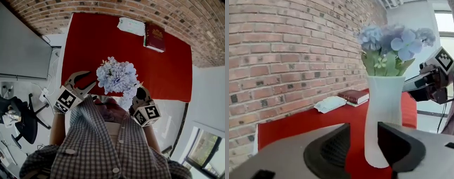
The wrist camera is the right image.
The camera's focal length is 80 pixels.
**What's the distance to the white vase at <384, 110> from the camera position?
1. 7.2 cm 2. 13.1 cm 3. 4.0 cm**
2

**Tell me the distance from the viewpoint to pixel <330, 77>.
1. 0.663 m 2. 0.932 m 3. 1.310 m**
1

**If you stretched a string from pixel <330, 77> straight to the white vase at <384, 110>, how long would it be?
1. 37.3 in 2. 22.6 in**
2

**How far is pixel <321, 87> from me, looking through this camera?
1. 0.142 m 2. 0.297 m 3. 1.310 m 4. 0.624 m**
4

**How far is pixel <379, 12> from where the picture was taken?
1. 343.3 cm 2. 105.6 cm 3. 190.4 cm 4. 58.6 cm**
2

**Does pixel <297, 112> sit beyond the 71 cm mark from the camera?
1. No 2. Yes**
1

